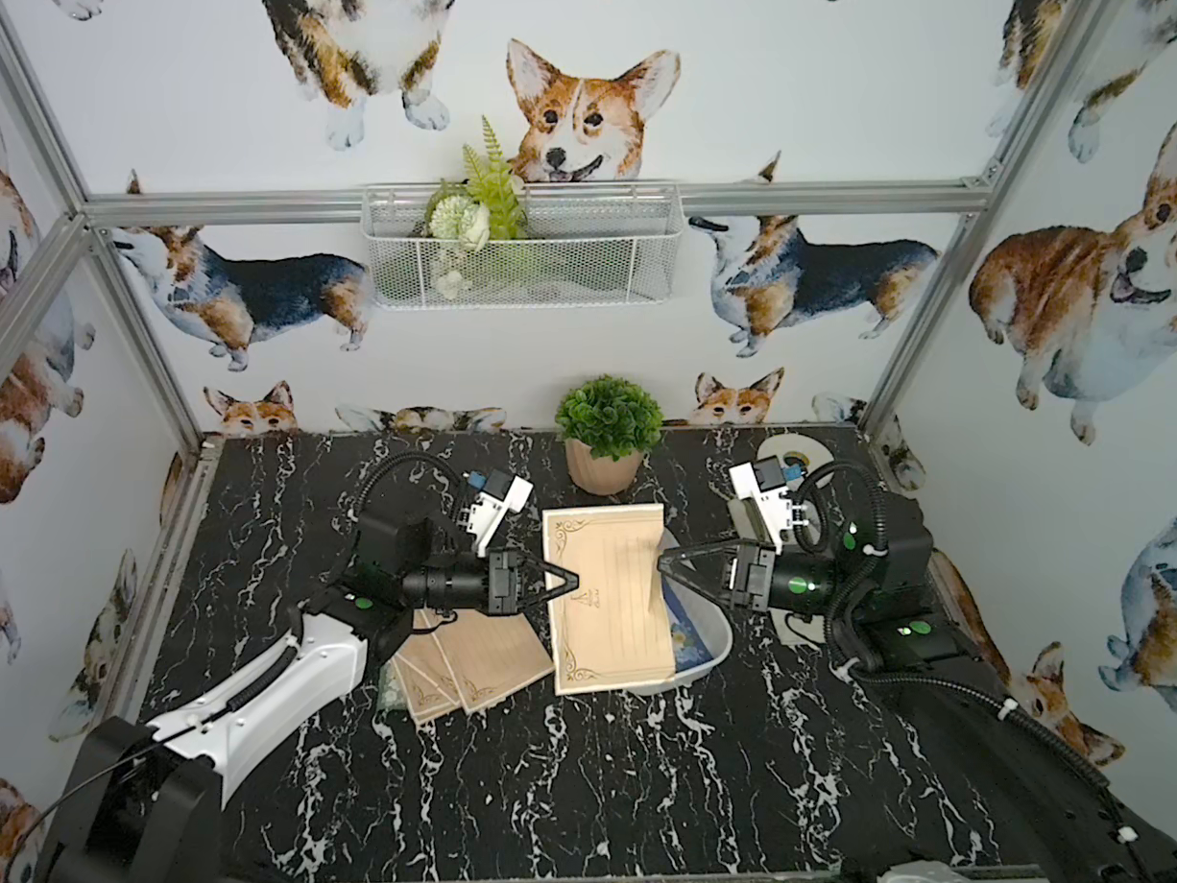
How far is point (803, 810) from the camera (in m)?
0.845
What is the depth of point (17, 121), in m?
0.829
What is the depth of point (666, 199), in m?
0.936
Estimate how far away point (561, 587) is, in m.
0.732
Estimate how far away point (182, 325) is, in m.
1.100
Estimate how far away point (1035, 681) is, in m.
0.920
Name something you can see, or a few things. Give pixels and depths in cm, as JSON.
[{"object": "artificial fern and flower", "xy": [462, 220], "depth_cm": 83.7}]
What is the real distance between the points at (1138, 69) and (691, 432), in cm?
69.5
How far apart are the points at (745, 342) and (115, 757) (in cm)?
102.8
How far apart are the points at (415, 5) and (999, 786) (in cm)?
91.3
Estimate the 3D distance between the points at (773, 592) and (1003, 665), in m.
0.551
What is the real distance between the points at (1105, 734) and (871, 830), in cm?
28.1
